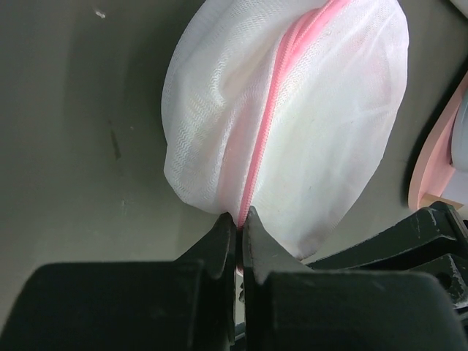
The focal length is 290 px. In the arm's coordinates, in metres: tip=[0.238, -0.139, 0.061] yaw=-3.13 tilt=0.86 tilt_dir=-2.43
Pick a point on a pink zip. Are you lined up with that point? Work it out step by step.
Pink zip: pixel (308, 27)
Spot straight below the gripper: (187, 184)
Offset right in the picture ≈ 0.027 m
Offset up in the picture ≈ 0.088 m
Picture right, in the arm's axes = (cos(yaw), sin(yaw)) = (cos(-3.13), sin(-3.13)) = (-1.000, -0.012)
Picture up, in the arm's axes = (-sin(yaw), cos(yaw)) = (0.012, -1.000)
Move = offset right × picture right + offset up × picture up = 0.027 × (-1.000, -0.012) + 0.088 × (0.012, -1.000) = (-0.026, -0.088) m
Goal = tip + move = (0.238, -0.139) + (-0.026, -0.088) = (0.212, -0.227) m
Length of the move = √((-0.026)² + (-0.088)²) = 0.092 m
Lined up (within 0.02 m)? 0.092 ≥ 0.02, so no
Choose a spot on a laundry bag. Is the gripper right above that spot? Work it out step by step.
Laundry bag: pixel (320, 91)
Spot straight below the gripper: (187, 184)
Offset right in the picture ≈ 0.069 m
Offset up in the picture ≈ 0.057 m
Picture right, in the arm's axes = (cos(yaw), sin(yaw)) = (cos(-3.13), sin(-3.13)) = (-1.000, -0.012)
Picture up, in the arm's axes = (-sin(yaw), cos(yaw)) = (0.012, -1.000)
Move = offset right × picture right + offset up × picture up = 0.069 × (-1.000, -0.012) + 0.057 × (0.012, -1.000) = (-0.068, -0.058) m
Goal = tip + move = (0.238, -0.139) + (-0.068, -0.058) = (0.170, -0.197) m
Length of the move = √((-0.068)² + (-0.058)²) = 0.089 m
Lined up (within 0.02 m)? 0.089 ≥ 0.02, so no
